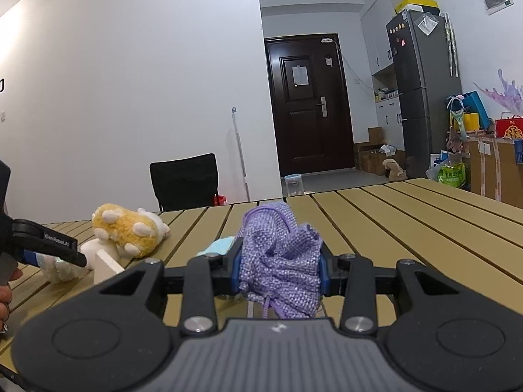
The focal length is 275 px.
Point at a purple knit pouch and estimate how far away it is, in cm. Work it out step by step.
Pixel: (279, 263)
Edge pixels: (240, 258), (319, 261)
Size in pixels = sqrt((319 - 240)^2 + (261 - 258)^2) = 79 px
True size ≈ 3.3 cm
Distance = focal length * true size / size in pixels = 275 * 3.3 / 79 = 11.5 cm
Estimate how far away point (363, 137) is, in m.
4.110
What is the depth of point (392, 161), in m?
2.976
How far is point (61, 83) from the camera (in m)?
1.608
